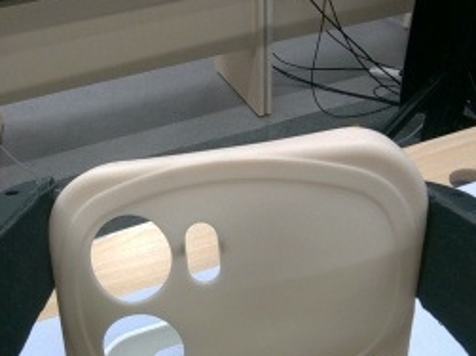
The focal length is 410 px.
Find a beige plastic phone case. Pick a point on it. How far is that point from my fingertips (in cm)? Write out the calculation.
Where the fingertips would meet: pixel (227, 198), depth ≈ 11.4 cm
Beige plastic phone case: pixel (311, 201), depth ≈ 8.5 cm
Ahead = object depth − fingertip depth = 8.5 − 11.4 = -2.9 cm
Right of the fingertips ≈ 1.5 cm
Down from the fingertips ≈ -0.1 cm
Straight-line distance = √(ahead² + right² + down²) = √((-2.9)² + 1.5² + (-0.1)²) = 3.3 cm
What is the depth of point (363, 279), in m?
0.09
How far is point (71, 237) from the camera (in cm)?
8.6
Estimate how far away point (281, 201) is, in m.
0.09
